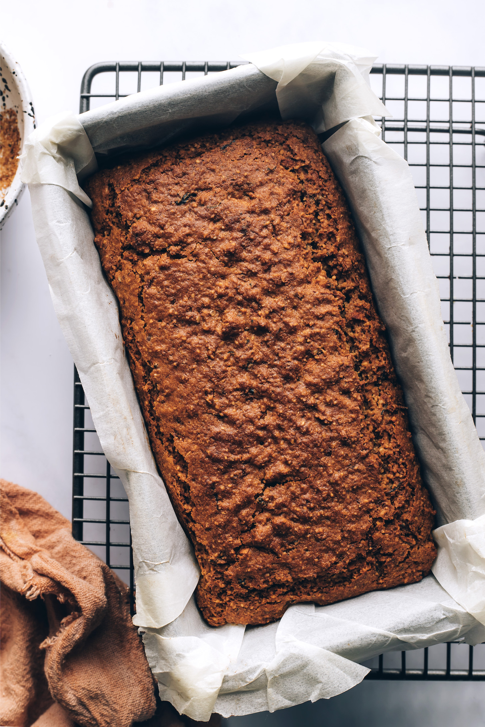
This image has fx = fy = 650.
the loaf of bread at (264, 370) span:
0.210 m
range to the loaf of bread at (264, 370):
0.280 m
